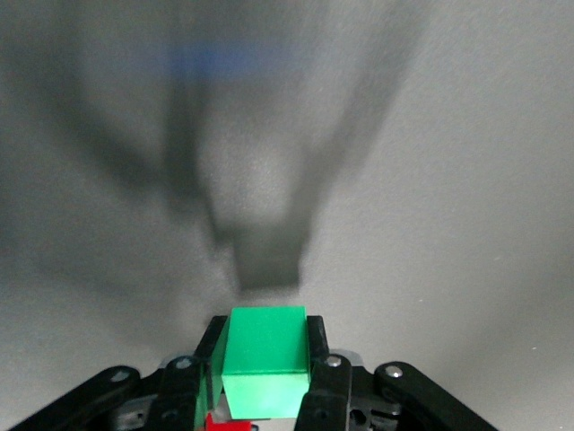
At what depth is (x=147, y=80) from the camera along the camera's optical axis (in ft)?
0.414

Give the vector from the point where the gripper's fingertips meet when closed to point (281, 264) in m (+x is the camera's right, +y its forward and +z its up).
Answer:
(0.006, 0.021, 0.038)

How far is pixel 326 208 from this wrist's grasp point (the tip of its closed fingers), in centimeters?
7.3

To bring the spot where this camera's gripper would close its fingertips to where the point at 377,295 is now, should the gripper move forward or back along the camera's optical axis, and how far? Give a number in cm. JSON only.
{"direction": "forward", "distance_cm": 4.2}

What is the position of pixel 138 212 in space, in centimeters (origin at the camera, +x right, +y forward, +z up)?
(-7.0, 15.9, 0.3)

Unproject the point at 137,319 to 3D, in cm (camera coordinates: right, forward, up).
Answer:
(-8.9, 20.2, -5.8)

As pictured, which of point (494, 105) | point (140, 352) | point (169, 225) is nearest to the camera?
point (494, 105)

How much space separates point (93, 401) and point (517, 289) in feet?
0.746

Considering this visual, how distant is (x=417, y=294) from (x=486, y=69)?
4.99 inches

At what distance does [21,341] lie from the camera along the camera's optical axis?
206 mm

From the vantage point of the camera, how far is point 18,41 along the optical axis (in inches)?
4.57

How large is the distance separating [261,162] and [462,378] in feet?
0.796

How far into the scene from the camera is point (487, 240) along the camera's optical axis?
0.187 metres

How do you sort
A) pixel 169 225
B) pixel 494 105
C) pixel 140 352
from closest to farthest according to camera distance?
pixel 494 105 < pixel 169 225 < pixel 140 352

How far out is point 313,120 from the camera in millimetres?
140

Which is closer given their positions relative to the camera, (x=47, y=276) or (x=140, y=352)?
(x=47, y=276)

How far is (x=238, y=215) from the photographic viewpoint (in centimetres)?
16.4

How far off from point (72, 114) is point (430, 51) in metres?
0.137

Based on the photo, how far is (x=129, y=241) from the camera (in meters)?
0.169

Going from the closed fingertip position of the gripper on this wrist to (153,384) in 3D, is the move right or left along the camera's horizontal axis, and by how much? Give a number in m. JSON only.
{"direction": "left", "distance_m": 0.035}

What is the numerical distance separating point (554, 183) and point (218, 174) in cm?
16.1

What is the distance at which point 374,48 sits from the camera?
0.126 m

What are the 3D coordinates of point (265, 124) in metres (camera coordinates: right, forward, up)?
(-0.010, 0.140, 0.038)

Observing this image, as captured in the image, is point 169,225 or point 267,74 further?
point 169,225

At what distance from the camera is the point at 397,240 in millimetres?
181

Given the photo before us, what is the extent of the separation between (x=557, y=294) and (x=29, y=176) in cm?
29.7

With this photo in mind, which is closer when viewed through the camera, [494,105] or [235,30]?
[235,30]
